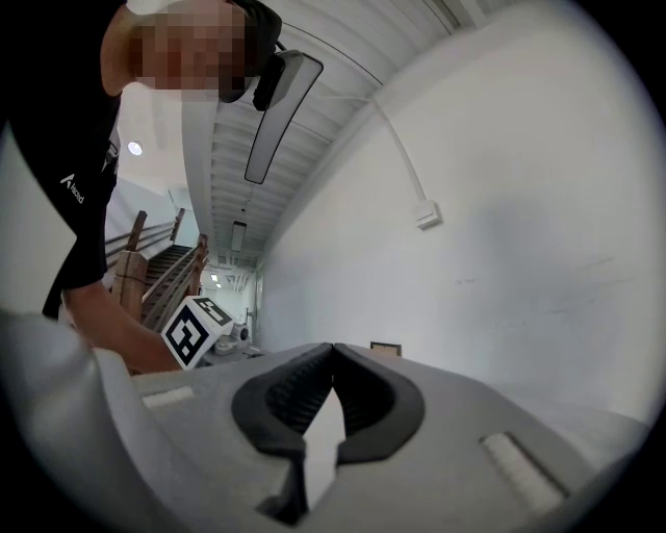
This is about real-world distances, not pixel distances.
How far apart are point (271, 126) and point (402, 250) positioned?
1238mm

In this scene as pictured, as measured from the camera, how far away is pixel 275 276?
224.3cm

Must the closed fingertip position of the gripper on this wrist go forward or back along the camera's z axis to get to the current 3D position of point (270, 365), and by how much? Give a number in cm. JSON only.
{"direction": "back", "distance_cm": 3.9}

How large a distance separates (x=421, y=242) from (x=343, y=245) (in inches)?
19.57

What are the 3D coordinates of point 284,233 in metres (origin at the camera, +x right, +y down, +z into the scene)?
(-0.702, -0.437, 2.163)

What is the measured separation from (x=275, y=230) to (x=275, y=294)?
1.20 meters

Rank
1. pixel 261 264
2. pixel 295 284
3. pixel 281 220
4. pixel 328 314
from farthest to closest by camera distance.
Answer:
pixel 261 264
pixel 281 220
pixel 295 284
pixel 328 314

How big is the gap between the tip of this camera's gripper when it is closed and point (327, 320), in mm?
961

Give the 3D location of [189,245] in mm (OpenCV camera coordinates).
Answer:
(-4251, -568, 3670)

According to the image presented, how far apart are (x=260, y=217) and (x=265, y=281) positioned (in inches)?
45.92

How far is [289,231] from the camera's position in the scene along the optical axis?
1974mm

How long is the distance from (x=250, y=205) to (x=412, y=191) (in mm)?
2395

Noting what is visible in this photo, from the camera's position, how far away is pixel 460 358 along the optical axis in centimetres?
37.1

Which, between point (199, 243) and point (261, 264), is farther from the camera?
point (261, 264)

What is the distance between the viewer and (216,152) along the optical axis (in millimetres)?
1286

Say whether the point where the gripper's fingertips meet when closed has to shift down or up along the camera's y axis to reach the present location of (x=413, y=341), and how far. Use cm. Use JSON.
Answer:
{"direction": "down", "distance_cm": 23.9}

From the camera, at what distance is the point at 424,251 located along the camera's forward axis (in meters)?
0.55

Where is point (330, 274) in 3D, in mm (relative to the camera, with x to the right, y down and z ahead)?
(-24, 67, 1055)

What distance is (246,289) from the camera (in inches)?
177.93

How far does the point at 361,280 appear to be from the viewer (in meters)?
0.81

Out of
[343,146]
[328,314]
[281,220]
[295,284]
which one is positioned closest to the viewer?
[328,314]

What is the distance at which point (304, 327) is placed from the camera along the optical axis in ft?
4.18

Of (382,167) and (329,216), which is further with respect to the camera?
(329,216)

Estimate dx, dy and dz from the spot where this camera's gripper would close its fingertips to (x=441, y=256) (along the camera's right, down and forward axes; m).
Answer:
(0.384, -0.080, 0.381)

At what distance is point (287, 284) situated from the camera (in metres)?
1.74

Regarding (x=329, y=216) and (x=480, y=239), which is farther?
(x=329, y=216)

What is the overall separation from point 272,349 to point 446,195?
8.341 ft
